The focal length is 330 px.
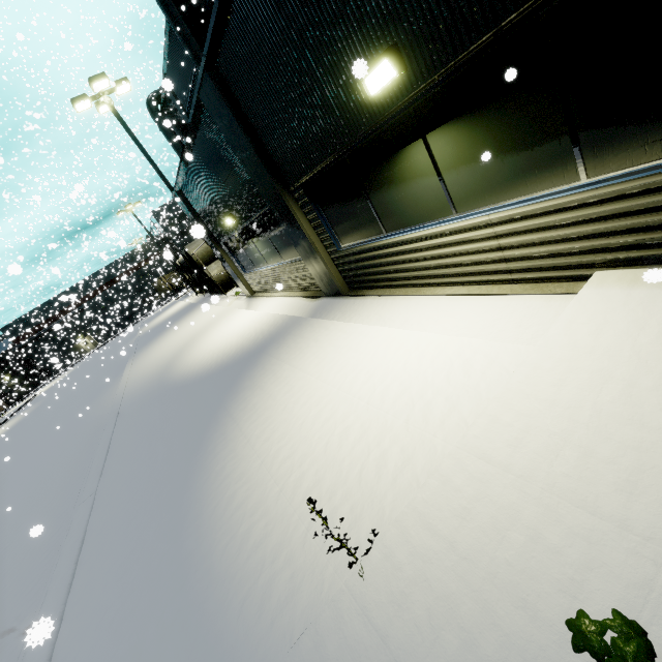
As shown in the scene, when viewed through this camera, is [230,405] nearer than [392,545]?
No

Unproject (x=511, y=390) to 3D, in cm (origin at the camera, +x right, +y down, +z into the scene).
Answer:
(151, 50, 277)

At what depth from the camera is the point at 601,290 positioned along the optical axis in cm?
316

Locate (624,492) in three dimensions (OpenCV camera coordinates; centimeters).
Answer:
(160, 89, 181)

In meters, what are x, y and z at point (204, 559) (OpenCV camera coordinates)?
(-1.18, 2.13, 3.09)

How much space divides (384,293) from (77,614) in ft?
19.7

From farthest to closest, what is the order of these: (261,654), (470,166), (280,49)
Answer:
1. (280,49)
2. (470,166)
3. (261,654)

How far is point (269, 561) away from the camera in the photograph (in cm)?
269

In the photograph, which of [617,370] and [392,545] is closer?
[392,545]

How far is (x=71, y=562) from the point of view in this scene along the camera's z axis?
4238 millimetres

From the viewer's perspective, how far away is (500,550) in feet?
6.20

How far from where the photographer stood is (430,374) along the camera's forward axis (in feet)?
11.4

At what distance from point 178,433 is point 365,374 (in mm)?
3838

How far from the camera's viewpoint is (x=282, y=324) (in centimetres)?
806

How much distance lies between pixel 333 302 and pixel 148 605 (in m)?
6.00

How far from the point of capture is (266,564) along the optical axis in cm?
268

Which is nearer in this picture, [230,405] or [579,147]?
[579,147]

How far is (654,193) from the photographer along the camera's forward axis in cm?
271

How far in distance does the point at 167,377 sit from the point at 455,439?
9.63 meters

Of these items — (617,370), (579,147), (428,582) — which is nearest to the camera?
(428,582)

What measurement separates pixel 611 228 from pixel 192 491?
17.5 ft

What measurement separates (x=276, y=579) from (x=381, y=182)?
5.00 metres

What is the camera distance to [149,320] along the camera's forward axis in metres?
40.8
